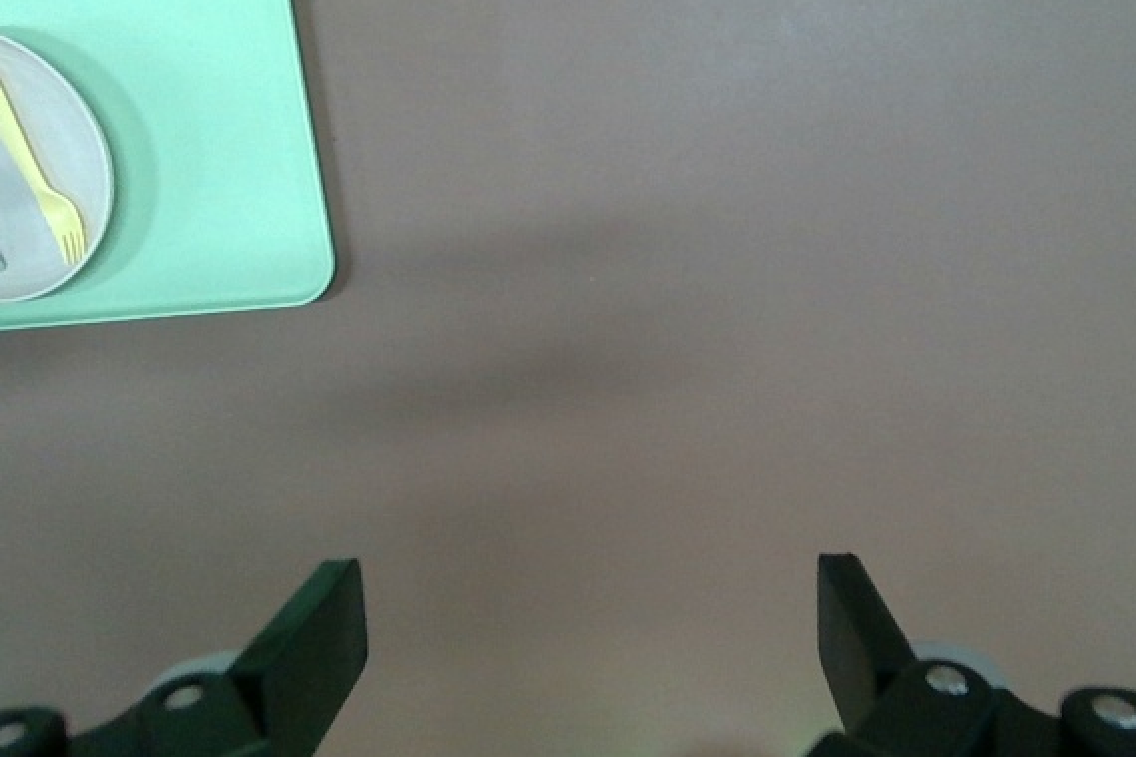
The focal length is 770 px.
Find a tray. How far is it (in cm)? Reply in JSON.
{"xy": [202, 104], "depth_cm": 55.7}
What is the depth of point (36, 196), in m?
0.570
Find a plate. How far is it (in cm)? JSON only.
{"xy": [50, 164], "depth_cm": 56.6}
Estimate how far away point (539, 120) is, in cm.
55.5
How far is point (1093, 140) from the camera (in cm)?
54.4
